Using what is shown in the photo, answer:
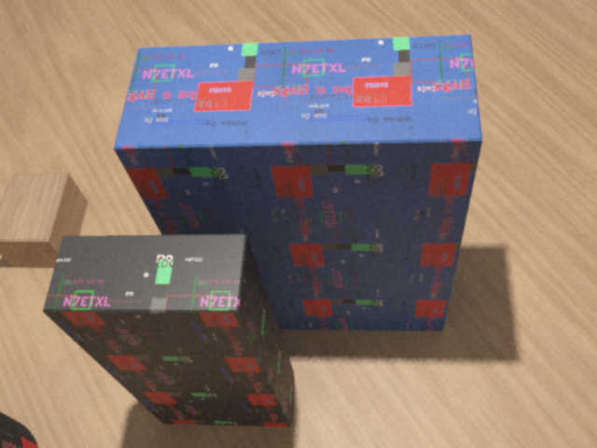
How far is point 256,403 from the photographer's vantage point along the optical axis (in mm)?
376

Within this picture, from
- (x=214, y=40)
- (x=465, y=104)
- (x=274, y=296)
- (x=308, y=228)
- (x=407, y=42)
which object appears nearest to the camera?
(x=465, y=104)

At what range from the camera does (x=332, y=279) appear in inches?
15.03

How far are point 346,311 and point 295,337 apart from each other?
0.160 feet

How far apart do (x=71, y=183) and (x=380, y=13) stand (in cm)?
31.0

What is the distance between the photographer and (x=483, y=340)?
43.4 cm

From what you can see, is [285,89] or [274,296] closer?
[285,89]

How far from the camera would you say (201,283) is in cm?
27.3

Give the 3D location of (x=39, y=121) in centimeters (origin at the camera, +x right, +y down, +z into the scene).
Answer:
(-22.5, -8.9, 57.7)

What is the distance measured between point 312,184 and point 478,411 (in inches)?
7.99

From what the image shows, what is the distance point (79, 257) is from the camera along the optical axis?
0.939ft

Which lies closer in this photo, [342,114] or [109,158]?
[342,114]

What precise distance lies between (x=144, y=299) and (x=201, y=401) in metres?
0.13

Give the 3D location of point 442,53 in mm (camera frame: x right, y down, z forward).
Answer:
(64, -75, 293)

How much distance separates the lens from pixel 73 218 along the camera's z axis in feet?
1.64

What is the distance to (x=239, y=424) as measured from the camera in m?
0.42

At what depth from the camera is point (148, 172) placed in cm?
29.9

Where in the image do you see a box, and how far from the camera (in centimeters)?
(316, 167), 28.9 centimeters
